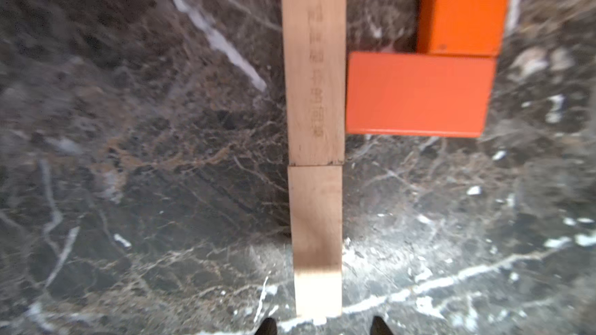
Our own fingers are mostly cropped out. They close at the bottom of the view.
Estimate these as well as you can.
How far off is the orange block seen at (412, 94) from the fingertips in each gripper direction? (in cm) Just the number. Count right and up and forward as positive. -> (3.8, 8.1, 4.2)
